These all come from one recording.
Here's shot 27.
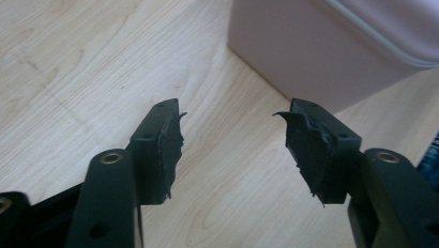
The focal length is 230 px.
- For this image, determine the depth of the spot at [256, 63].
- 24.8 cm.
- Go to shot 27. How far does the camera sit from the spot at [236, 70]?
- 26.2 cm.
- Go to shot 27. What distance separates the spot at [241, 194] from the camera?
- 22.7 cm.
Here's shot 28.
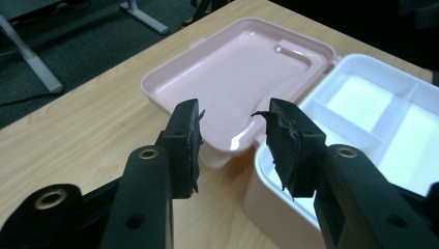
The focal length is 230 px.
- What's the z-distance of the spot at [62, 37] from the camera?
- 153.3 cm.
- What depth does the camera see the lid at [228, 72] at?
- 31.1 cm.
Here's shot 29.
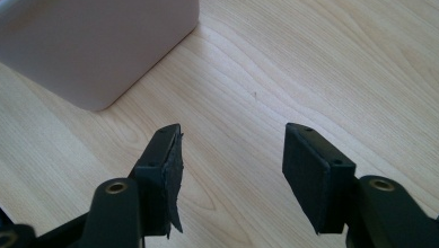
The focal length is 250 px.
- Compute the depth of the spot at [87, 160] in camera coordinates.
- 21.2 cm.
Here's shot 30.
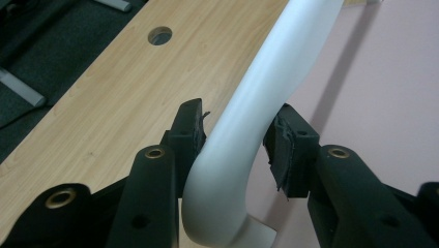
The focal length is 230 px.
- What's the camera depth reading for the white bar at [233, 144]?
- 8.7 cm.
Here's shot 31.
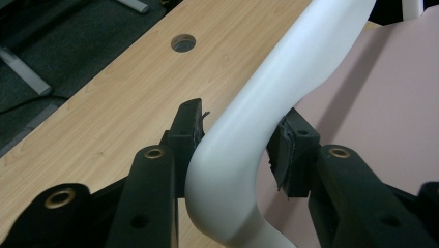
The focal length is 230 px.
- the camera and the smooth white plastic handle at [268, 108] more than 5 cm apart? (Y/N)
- Y.
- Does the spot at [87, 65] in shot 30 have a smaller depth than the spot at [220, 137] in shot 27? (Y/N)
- N.
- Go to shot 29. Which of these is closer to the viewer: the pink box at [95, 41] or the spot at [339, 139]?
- The pink box at [95, 41].
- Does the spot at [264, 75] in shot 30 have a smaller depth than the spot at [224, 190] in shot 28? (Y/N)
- Y.
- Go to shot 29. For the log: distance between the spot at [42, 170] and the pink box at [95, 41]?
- 13.3 cm.
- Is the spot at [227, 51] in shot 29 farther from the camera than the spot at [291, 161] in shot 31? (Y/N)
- Y.
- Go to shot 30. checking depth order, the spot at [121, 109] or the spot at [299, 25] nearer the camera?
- The spot at [299, 25].
